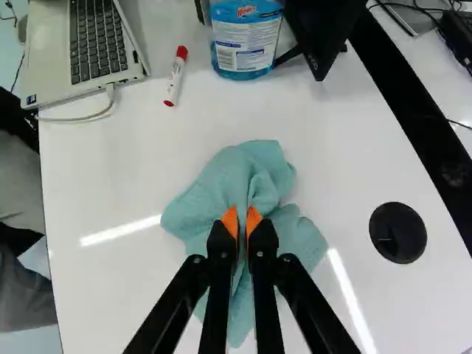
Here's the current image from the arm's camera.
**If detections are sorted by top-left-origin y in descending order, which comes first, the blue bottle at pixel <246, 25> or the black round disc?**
the black round disc

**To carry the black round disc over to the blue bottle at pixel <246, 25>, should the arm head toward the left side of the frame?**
yes

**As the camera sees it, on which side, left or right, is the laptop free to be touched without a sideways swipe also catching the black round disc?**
left

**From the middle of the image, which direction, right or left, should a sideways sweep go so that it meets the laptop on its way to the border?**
left

